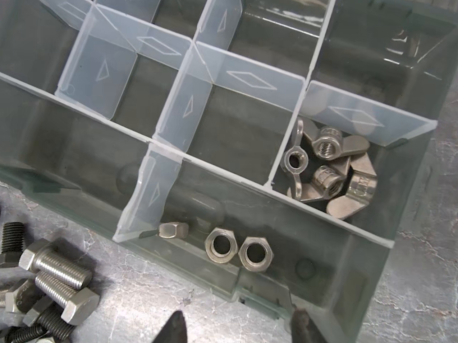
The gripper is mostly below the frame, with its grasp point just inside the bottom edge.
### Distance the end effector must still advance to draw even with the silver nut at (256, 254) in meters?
0.080 metres

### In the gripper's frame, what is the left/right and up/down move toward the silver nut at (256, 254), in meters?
right by 0.015 metres, down by 0.034 metres

